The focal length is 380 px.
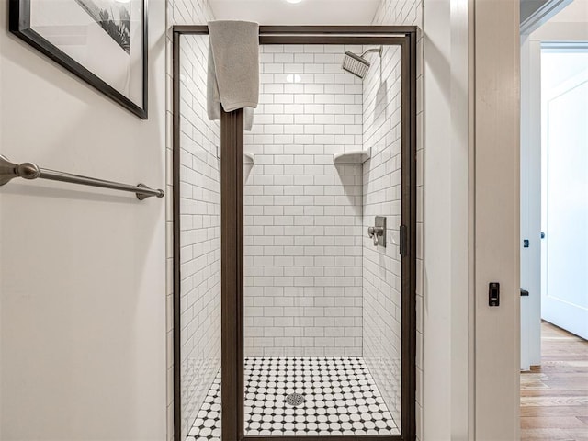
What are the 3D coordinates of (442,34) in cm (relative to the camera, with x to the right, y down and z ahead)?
(51, -64, 130)

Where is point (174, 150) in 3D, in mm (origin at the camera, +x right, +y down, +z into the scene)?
(-478, -280, 1500)

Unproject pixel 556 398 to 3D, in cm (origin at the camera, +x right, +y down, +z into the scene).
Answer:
(138, 94, 198)

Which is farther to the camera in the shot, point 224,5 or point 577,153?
point 577,153

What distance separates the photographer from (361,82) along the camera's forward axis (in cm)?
164

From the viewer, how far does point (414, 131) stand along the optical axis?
1.51 m

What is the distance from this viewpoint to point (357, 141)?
1.63 metres

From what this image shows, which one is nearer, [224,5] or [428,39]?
[428,39]

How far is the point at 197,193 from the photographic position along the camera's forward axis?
1585mm

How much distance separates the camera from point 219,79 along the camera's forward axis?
146 centimetres

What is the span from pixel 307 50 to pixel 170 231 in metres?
0.92

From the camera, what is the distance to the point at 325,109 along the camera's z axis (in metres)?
1.63

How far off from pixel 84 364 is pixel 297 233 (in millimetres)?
930

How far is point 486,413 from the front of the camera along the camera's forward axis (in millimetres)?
1109

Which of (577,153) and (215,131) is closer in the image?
(215,131)

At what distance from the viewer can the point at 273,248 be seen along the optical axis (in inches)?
62.7

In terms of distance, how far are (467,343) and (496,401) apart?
7.5 inches

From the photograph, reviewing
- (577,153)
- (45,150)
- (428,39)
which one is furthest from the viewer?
(577,153)

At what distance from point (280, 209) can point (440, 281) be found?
68 cm

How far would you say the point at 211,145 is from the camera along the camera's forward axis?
1.57 m

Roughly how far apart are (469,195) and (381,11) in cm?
155

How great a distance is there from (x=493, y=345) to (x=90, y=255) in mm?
1126

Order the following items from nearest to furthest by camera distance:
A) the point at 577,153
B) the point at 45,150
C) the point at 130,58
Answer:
the point at 45,150 → the point at 130,58 → the point at 577,153
